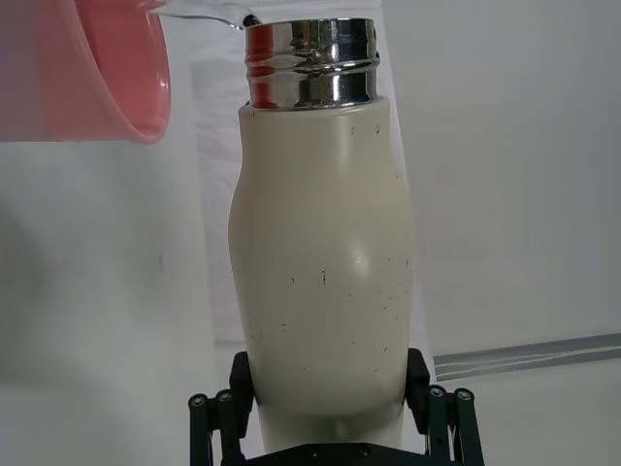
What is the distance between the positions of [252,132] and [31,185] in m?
0.138

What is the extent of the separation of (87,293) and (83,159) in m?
0.083

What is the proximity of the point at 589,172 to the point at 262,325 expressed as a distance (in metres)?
0.856

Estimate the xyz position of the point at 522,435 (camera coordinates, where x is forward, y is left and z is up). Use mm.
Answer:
(775, -428, -402)

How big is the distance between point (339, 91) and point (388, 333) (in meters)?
0.084

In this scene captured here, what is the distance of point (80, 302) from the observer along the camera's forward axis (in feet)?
0.700

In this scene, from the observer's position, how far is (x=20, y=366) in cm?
16.4

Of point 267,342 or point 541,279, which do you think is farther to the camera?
point 541,279

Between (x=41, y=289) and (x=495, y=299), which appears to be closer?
(x=41, y=289)

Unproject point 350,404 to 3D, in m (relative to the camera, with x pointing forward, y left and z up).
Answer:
(0.144, -0.014, -0.062)

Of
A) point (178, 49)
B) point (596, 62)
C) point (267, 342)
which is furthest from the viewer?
point (596, 62)

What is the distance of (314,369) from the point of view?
13.8 centimetres

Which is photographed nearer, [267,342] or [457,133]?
[267,342]

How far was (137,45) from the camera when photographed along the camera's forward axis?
13.5 centimetres

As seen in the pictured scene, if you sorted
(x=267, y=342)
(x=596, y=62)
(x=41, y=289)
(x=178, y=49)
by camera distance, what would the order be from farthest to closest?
(x=596, y=62)
(x=178, y=49)
(x=41, y=289)
(x=267, y=342)

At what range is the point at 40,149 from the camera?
195 millimetres

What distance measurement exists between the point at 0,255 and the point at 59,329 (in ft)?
0.167

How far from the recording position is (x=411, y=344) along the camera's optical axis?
56.0 cm

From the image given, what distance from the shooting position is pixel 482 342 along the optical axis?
2.586 feet

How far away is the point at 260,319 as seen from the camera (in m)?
0.136

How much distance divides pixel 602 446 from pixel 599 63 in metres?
0.768

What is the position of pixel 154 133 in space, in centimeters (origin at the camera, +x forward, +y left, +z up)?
(12.4, 5.2, 3.5)

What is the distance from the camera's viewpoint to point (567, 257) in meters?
0.773
